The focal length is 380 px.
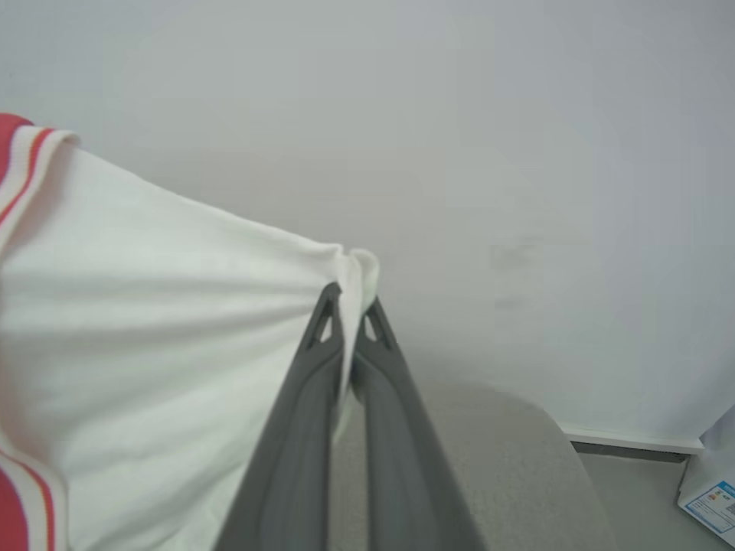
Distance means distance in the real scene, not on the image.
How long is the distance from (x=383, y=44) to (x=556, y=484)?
518mm

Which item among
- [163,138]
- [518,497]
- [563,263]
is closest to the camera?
[518,497]

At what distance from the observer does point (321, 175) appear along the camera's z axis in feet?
1.668

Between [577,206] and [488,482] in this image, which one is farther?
[577,206]

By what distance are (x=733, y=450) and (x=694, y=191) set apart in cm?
54.1

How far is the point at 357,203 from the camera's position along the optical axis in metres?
0.531

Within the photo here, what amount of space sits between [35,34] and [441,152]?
0.528 meters

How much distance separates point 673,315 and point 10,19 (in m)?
1.045

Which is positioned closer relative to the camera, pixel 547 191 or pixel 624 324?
pixel 547 191

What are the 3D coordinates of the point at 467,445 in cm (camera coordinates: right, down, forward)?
(10.8, 18.5, 41.1)

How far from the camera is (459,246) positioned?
1.861 feet

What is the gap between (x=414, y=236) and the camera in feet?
1.835

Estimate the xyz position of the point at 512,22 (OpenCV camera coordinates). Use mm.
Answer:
(161, -281, 411)

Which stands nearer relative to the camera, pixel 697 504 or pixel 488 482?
pixel 488 482

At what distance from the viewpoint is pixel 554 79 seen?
0.443m

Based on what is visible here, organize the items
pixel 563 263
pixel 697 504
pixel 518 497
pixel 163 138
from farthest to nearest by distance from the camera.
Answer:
1. pixel 697 504
2. pixel 563 263
3. pixel 163 138
4. pixel 518 497

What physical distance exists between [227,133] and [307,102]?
11.6 centimetres

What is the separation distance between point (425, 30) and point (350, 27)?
0.085m

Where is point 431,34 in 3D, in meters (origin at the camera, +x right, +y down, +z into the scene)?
(0.072, -0.274, 0.418)

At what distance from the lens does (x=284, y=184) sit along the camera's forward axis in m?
0.516

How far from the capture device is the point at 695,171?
1.640 feet

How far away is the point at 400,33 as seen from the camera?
0.418 metres

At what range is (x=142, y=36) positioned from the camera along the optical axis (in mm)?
416
